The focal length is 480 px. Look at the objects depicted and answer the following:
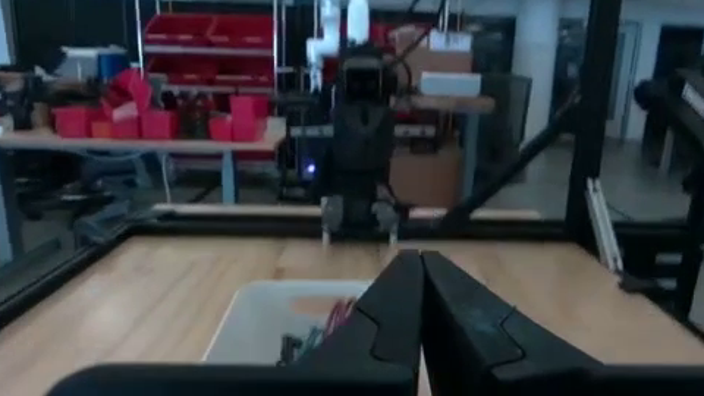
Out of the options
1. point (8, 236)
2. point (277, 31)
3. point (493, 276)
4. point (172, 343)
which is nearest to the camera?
point (172, 343)

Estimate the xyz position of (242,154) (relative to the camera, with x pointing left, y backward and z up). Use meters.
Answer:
(0.612, -2.733, 0.245)

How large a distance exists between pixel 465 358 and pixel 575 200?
30.38 inches

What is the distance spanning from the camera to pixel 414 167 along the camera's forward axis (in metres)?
2.522

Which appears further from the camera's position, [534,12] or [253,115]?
[534,12]

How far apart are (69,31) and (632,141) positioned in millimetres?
5703

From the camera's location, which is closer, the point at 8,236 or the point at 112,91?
the point at 112,91

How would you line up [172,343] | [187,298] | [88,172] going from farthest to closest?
[88,172] > [187,298] > [172,343]

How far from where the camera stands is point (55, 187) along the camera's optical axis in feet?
12.285

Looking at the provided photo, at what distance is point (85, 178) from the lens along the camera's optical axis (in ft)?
11.812

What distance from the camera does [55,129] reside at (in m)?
2.502

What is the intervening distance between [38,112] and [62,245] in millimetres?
1067

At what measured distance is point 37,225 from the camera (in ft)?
11.437

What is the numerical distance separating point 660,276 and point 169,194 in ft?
11.297

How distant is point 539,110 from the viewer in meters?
4.500

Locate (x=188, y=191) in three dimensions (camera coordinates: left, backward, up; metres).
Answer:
(1.286, -3.846, 0.052)

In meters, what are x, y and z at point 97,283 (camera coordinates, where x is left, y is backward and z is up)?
(0.317, -0.614, -0.108)

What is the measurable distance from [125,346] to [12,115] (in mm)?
2596

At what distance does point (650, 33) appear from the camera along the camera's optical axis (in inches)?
180.02

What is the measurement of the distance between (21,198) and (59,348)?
3.849m

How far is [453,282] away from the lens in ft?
0.280

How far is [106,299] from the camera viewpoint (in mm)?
569

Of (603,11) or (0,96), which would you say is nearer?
(603,11)
